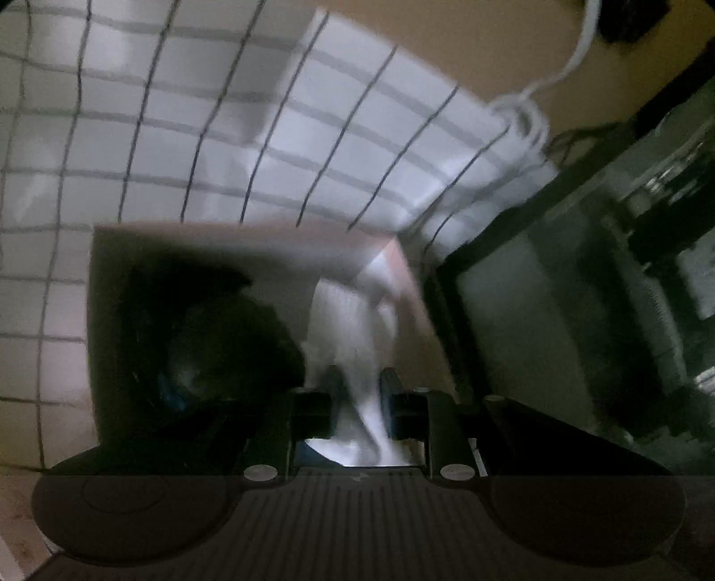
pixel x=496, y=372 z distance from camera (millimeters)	262
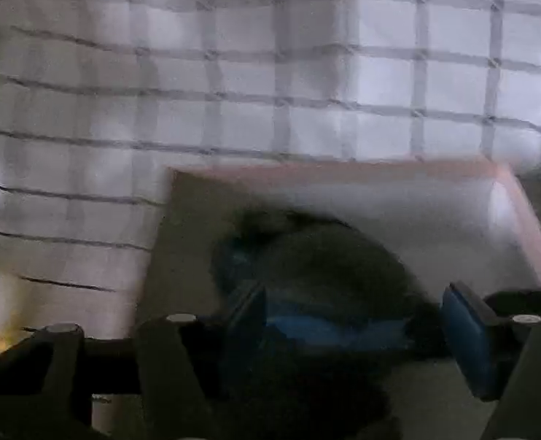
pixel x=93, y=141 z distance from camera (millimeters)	364
